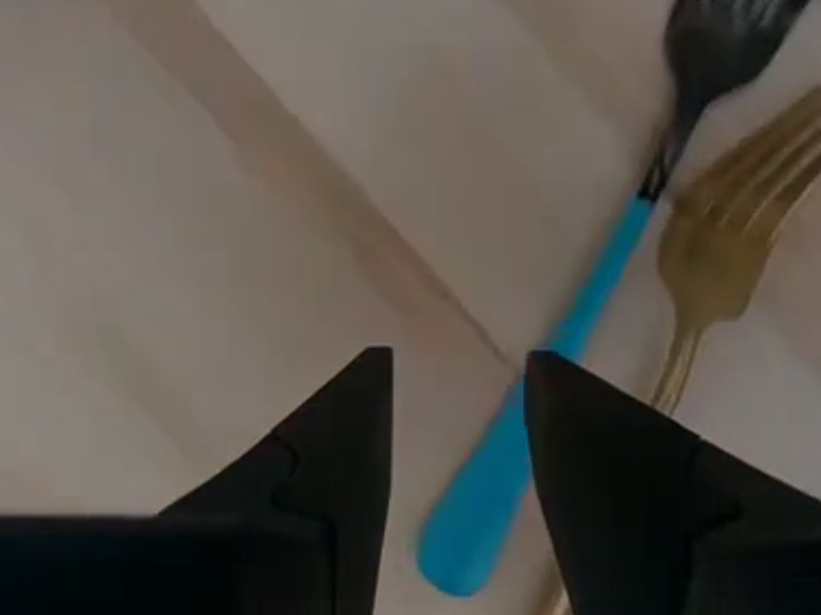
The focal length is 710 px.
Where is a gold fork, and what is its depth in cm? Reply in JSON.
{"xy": [733, 207], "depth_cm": 14.4}
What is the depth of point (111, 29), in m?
0.151
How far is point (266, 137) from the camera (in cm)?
15.2
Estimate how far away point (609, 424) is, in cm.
7.8
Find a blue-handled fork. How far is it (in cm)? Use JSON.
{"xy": [737, 7], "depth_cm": 13.9}
